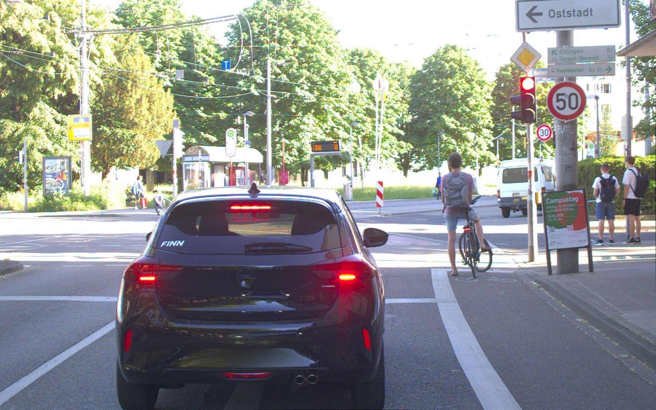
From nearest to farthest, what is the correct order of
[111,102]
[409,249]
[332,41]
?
[409,249] → [111,102] → [332,41]

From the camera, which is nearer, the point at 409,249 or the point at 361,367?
the point at 361,367

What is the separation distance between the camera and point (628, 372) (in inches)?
362

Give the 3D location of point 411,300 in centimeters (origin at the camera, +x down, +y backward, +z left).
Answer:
(122, -1441, -105)

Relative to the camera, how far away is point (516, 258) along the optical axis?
22.0m

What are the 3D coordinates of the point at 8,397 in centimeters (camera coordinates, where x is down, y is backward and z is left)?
(134, -804, 218)

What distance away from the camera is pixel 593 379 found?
880 centimetres

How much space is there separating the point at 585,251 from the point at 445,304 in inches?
396

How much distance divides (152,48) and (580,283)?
173 feet

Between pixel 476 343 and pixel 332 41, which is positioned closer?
pixel 476 343

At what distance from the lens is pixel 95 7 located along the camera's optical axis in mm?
55784

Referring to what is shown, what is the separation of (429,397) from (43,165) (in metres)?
53.3

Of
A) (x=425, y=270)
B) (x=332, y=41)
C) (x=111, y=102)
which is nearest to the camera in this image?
(x=425, y=270)

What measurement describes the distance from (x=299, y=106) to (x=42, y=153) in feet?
67.7

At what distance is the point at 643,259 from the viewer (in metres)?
20.4

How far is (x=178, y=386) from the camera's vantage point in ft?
22.9

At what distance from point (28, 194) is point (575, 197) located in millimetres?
31073

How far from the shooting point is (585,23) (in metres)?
17.3

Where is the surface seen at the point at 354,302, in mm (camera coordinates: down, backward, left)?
(603, -6997, -173)

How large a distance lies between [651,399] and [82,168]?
5016 cm

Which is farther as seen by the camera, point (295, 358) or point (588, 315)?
point (588, 315)

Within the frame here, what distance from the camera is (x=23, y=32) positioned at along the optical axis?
63771mm

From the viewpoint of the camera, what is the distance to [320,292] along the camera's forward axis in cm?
694
